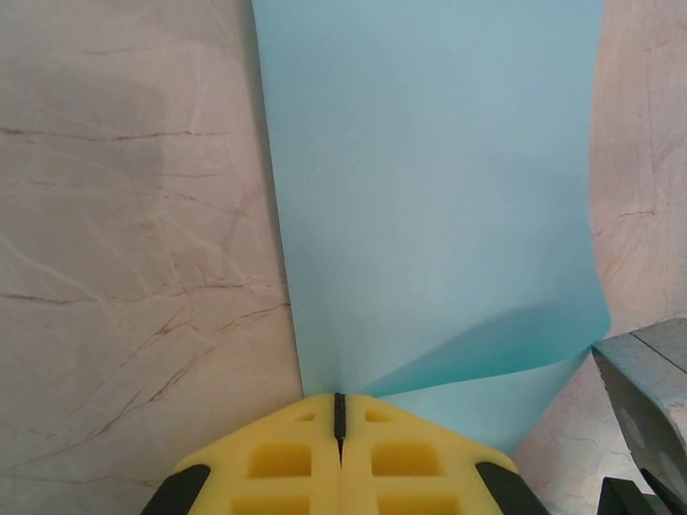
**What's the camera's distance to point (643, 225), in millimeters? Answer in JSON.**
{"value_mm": 155}

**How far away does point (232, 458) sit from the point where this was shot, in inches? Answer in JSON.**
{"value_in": 2.5}

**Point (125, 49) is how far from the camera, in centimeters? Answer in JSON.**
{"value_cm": 6.0}

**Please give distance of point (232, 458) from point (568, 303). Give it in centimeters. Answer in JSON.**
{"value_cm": 11.9}

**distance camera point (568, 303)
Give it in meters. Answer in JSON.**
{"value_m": 0.138}

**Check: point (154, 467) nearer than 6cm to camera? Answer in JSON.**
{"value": false}

